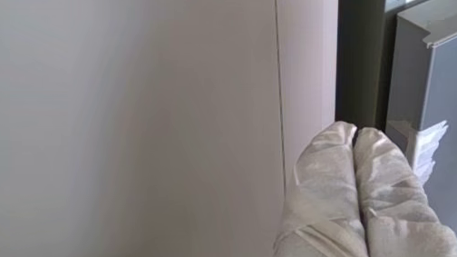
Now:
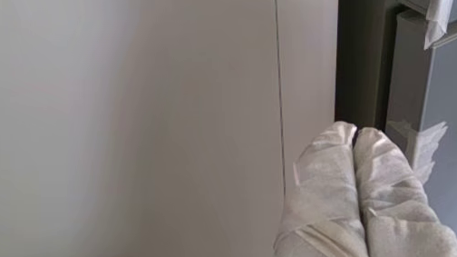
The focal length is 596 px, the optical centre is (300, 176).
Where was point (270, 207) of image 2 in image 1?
[270, 207]
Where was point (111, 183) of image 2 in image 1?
[111, 184]
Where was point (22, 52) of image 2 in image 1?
[21, 54]
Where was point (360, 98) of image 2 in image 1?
[360, 98]
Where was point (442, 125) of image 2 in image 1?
[442, 124]
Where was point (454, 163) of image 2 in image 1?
[455, 162]
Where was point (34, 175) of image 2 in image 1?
[34, 177]
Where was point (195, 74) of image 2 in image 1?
[194, 75]
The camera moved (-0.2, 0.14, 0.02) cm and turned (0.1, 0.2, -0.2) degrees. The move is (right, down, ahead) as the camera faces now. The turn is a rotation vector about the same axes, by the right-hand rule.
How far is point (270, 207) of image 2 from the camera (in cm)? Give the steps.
In image 1: (270, 207)
Lens distortion: small
With the camera's turn undone = (270, 207) rotated by (-0.1, -0.2, 0.2) degrees = (268, 208)
Parallax in x = 268 - 270 = -2 px, too small to triangulate
Depth by eye ≈ 65.0 cm
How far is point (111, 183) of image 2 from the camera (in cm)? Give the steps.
In image 1: (111, 184)
Lens distortion: small
With the camera's turn undone = (111, 184) rotated by (-0.1, -0.2, 0.2) degrees = (109, 184)
Parallax in x = 109 - 111 = -2 px, too small to triangulate
Depth by eye ≈ 48.9 cm
